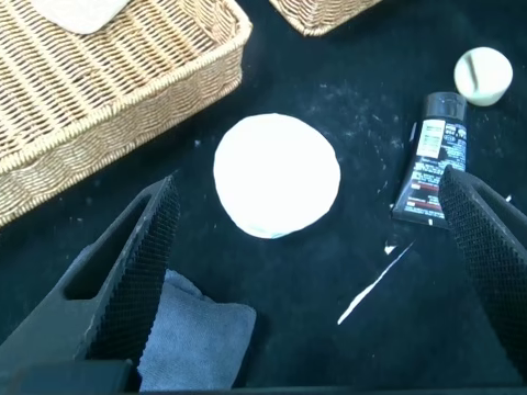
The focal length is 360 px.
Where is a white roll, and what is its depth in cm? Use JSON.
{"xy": [276, 165], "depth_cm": 28.9}
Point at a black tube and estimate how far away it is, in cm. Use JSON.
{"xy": [438, 133], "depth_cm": 33.4}
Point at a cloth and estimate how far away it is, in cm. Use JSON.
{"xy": [202, 328], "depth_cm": 23.2}
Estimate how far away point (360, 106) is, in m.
0.374
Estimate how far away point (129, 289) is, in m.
0.081
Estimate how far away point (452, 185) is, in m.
0.112
